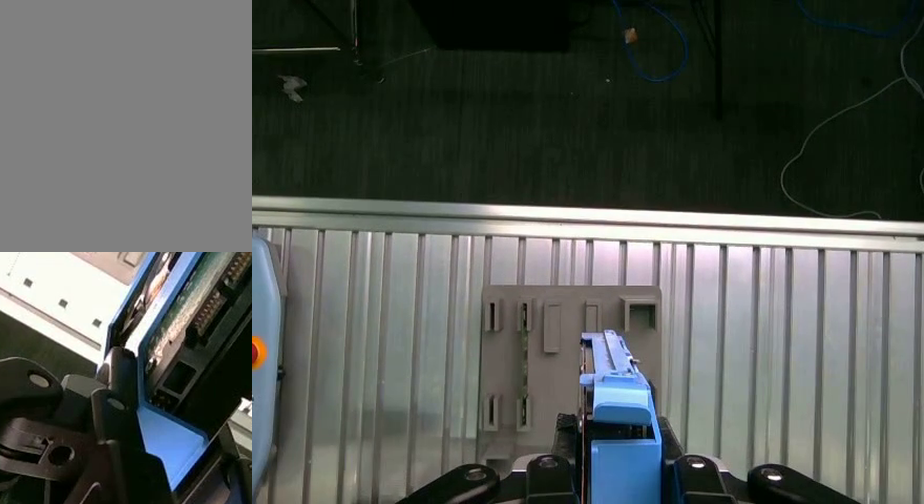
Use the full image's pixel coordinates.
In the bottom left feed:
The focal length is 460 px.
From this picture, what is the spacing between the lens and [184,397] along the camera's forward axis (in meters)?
0.133

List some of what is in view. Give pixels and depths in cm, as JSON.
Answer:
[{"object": "disk", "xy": [223, 259], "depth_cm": 12.8}]

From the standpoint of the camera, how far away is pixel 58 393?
111mm

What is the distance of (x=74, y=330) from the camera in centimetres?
50.2

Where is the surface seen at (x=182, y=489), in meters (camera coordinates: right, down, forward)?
(0.017, 0.034, 0.137)

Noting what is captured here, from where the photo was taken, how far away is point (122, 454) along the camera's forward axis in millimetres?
94

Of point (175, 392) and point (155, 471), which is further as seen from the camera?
point (175, 392)

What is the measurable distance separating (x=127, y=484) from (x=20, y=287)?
16.64 inches

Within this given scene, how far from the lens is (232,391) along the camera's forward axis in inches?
5.18

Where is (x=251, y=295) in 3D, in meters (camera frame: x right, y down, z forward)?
(0.033, -0.021, 0.123)

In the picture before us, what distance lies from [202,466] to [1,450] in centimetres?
6.2

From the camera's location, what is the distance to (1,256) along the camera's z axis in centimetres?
46.7

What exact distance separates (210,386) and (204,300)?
0.078ft

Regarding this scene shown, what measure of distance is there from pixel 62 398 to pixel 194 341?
41mm

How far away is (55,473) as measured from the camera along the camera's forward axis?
109 millimetres

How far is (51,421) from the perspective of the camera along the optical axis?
107 millimetres
